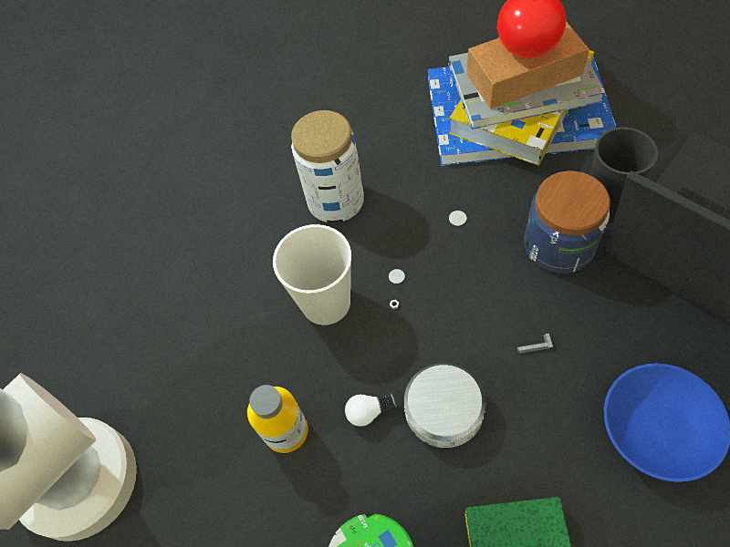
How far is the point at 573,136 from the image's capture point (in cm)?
87.3

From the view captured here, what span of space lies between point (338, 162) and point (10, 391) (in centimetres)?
40.1

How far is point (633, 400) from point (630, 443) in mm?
47

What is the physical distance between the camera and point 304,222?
871 millimetres

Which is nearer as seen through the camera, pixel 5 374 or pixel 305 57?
pixel 5 374

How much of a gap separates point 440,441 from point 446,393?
5.0 cm

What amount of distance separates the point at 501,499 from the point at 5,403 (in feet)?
1.54

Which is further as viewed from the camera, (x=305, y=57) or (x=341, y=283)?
(x=305, y=57)

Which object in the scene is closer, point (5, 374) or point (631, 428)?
point (631, 428)

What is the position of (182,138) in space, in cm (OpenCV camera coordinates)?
(-26.0, -19.3, 96.1)

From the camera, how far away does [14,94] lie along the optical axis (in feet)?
3.40

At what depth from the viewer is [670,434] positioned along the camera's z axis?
2.288 ft

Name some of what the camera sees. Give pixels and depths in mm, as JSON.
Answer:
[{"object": "cup", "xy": [621, 157], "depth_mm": 802}, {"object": "coin", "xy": [457, 218], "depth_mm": 851}, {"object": "jar", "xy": [567, 221], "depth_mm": 723}]

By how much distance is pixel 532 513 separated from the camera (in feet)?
2.13

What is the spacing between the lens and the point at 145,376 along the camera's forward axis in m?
0.79

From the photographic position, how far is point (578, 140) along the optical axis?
87.0cm

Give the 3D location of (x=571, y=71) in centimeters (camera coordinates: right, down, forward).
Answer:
(25.8, -25.2, 84.4)

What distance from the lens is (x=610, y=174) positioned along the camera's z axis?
2.461 feet
